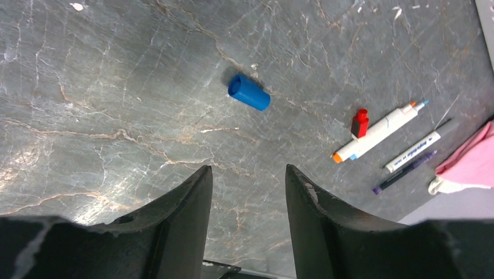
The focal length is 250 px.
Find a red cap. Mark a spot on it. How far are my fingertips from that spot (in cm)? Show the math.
Where the fingertips would meet: at (247, 171), depth: about 14.9 cm
Red cap: at (360, 123), depth: about 26.0 cm
Ahead = object depth - fingertip depth = 26.0 - 14.9 = 11.1 cm
Right of the fingertips: about 11.5 cm
Down from the fingertips: about -3.6 cm
Total distance = sqrt(ahead^2 + right^2 + down^2) = sqrt(11.1^2 + 11.5^2 + (-3.6)^2) = 16.4 cm
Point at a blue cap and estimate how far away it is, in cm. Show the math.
Position in the image: (249, 93)
Edge pixels: (229, 81), (270, 102)
Size in the image = sqrt((270 - 229)^2 + (102 - 81)^2) = 46 px
Real size: about 3.4 cm
Distance from the camera = focal length * real size / size in the image = 250 * 3.4 / 46 = 18.5 cm
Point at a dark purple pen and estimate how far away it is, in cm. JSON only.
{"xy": [405, 172], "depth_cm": 41.3}
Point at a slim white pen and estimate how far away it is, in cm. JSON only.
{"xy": [415, 151], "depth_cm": 36.5}
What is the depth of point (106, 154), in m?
0.18
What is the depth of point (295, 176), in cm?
11.9
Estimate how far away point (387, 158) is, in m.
0.37
